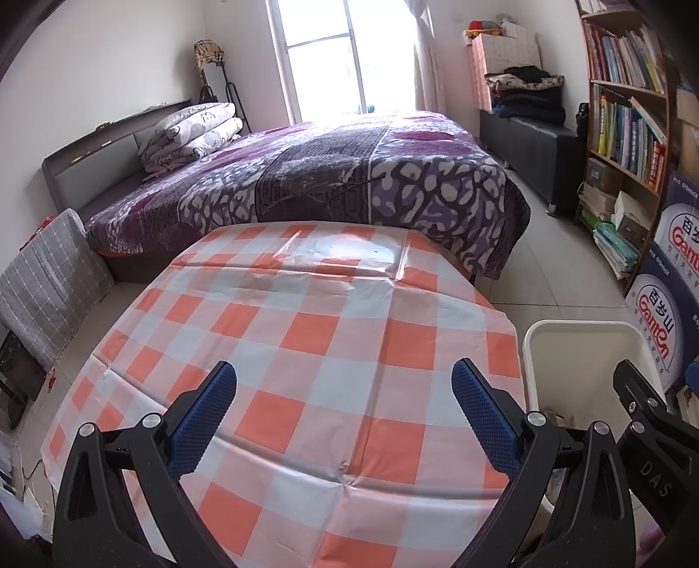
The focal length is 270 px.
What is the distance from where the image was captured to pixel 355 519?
0.485 ft

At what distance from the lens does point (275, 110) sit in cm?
218.9

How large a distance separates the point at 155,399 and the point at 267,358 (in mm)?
160

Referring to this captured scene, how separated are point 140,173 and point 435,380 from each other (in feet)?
7.039

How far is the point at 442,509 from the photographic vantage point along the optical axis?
5.59 inches

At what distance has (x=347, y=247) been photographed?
421mm

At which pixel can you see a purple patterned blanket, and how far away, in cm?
(350,175), 50.3 cm

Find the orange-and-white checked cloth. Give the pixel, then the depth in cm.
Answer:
(315, 328), 30.6 cm

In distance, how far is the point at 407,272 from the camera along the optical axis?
1.176ft

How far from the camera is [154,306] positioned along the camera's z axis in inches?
15.16

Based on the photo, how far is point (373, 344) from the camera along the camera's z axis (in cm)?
27.5

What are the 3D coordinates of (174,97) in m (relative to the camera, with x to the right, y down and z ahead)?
(-1.491, -1.692, 1.551)

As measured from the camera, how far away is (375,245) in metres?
0.420

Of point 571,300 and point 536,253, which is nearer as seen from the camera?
point 571,300

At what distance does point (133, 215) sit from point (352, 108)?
2.210 meters

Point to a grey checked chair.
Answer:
(48,280)

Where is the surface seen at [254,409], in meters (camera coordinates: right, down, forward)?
(-0.089, 0.117, 0.236)

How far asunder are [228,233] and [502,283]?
731 mm

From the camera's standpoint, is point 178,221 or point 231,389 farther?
point 178,221

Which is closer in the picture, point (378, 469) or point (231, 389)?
point (231, 389)
